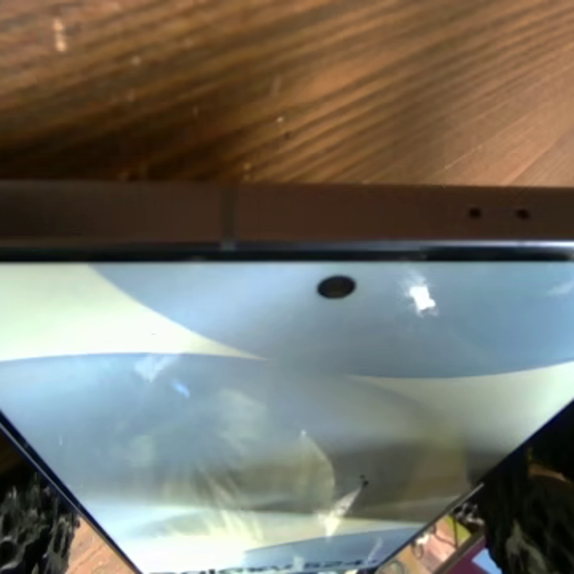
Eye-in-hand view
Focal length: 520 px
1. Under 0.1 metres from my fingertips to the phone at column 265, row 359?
Yes
